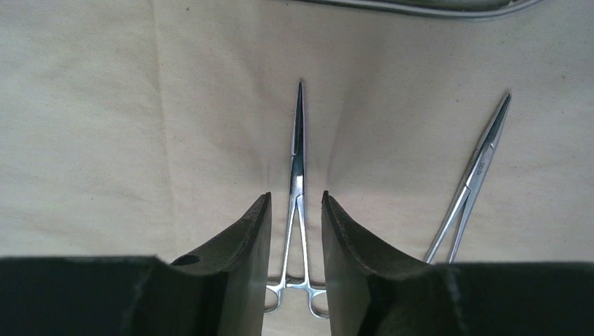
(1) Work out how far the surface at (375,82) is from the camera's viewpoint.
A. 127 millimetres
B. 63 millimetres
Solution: A.
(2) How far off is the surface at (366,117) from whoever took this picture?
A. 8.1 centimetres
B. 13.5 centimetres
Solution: B.
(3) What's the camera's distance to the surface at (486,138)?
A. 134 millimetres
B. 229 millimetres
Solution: A.
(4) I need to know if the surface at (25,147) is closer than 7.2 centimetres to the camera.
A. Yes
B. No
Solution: B.
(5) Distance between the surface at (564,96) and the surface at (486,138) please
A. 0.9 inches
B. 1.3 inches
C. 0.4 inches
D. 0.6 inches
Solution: B.
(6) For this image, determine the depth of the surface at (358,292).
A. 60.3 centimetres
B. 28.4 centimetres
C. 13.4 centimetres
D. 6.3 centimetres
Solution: D.
